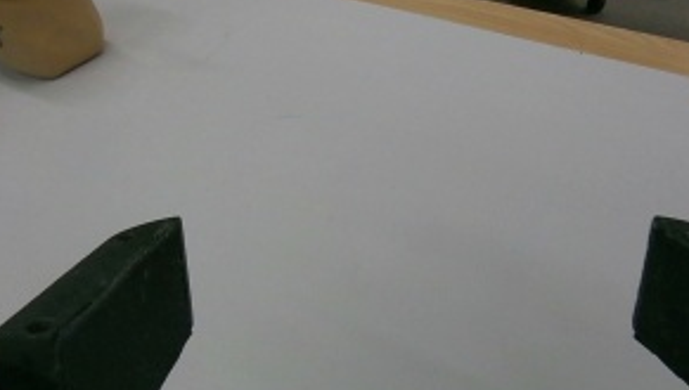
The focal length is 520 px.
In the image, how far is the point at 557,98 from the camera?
0.324 meters

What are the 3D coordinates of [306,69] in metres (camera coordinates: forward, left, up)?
(0.362, 0.026, 0.087)

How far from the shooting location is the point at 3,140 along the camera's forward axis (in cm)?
31.8

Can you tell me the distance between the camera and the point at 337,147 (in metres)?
0.300

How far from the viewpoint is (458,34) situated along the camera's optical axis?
390mm

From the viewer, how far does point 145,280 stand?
79mm

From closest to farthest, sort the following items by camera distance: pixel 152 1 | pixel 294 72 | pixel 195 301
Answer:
pixel 195 301, pixel 294 72, pixel 152 1

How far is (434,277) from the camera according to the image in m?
0.229

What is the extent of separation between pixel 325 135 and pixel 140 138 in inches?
4.36

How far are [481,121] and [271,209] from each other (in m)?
0.139

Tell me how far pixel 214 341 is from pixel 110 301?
0.151 metres

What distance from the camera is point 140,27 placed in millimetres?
418

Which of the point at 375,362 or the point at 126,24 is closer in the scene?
the point at 375,362

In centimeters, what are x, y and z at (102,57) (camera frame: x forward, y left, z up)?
(38.6, 17.6, 10.0)

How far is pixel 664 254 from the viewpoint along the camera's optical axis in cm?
8.4

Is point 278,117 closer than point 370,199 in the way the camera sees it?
No

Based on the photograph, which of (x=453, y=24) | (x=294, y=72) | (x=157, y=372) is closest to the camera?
(x=157, y=372)

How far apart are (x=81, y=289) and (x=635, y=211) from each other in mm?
257

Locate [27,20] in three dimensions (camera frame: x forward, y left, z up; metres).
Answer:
(0.337, 0.202, 0.112)

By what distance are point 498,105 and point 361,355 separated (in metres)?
0.191

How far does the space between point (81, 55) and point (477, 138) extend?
0.920 feet

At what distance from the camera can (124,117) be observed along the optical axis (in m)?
0.331

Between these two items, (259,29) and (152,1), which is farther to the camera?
(152,1)
